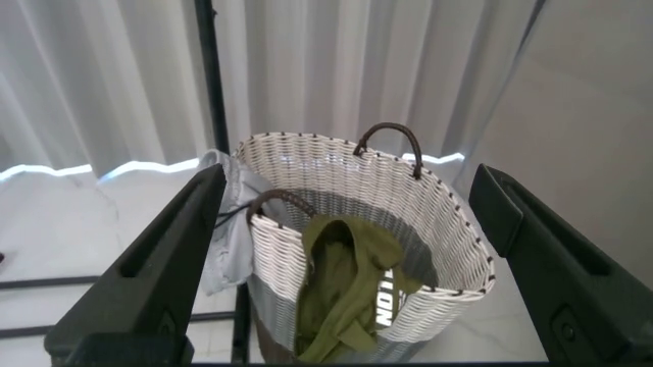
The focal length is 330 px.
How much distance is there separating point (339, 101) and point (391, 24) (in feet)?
1.08

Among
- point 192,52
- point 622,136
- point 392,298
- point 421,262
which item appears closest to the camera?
point 392,298

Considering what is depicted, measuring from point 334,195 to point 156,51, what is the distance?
821mm

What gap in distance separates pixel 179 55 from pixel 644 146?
1.33 meters

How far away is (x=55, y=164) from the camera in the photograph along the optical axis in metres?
1.28

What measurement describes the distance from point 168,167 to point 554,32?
142.4 cm

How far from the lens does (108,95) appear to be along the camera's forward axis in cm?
117.7

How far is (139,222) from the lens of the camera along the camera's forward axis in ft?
3.53

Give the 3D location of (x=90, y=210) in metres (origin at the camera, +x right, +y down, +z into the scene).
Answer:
(-0.786, 0.091, 1.110)

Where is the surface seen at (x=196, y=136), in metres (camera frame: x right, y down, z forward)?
(-0.498, -0.187, 1.303)

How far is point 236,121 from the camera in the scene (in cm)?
127.6

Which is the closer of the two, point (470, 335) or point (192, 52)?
point (470, 335)

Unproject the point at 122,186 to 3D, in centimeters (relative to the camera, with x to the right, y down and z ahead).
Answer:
(-74.0, 0.9, 121.9)

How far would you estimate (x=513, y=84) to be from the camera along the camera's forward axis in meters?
1.14

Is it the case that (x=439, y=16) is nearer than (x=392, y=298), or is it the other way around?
(x=392, y=298)

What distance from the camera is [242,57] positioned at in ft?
3.68

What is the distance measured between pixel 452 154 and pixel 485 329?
88.5 cm

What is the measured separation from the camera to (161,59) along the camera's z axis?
112.7 centimetres

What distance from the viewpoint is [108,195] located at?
117.7 centimetres

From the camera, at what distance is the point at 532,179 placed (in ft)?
3.41

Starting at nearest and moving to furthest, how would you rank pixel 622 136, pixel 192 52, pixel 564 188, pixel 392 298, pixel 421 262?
pixel 392 298 < pixel 421 262 < pixel 622 136 < pixel 564 188 < pixel 192 52

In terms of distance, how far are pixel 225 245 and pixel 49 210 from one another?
38.50 inches

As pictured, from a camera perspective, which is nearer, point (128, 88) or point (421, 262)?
point (421, 262)
